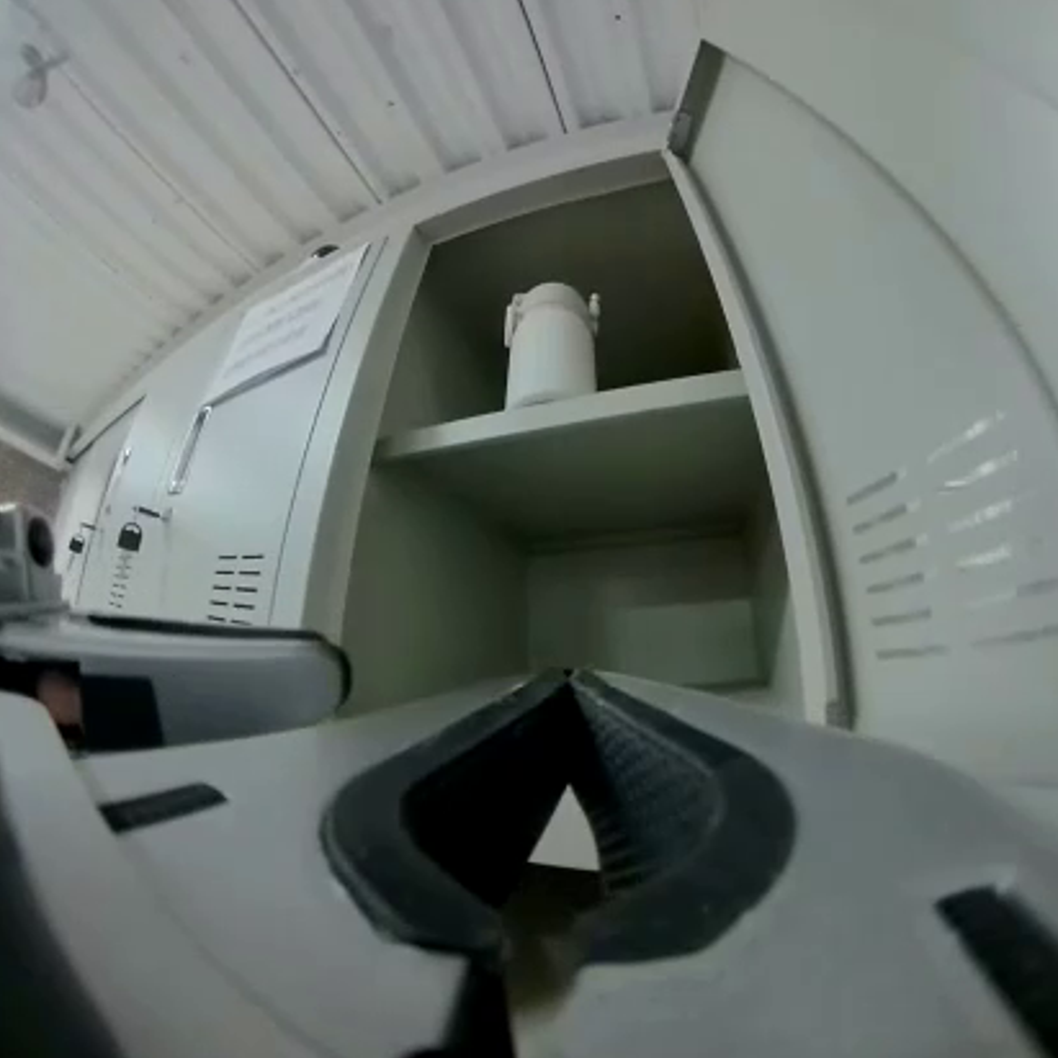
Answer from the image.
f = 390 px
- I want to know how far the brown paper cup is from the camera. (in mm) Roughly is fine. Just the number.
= not visible
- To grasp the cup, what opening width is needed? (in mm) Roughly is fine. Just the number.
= 71
